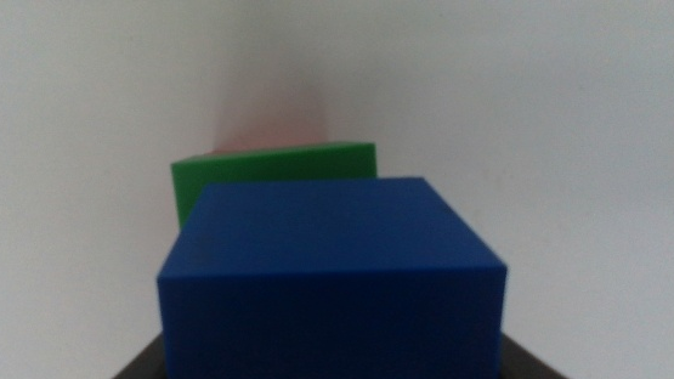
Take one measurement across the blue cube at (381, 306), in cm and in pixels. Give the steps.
Actual size ≈ 5.6 cm
Edges: (161, 310), (502, 305)
Size in pixels = √((502 - 161)² + (310 - 305)²) = 341 px
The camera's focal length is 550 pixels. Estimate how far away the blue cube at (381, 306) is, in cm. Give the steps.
Depth = focal length × actual size / size in pixels = 550 × 5.6 / 341 = 9.0 cm
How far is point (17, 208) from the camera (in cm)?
23.0
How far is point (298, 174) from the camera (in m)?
0.151
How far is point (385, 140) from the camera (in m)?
0.230
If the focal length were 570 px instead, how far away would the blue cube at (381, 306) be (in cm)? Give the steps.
Depth = focal length × actual size / size in pixels = 570 × 5.6 / 341 = 9.4 cm
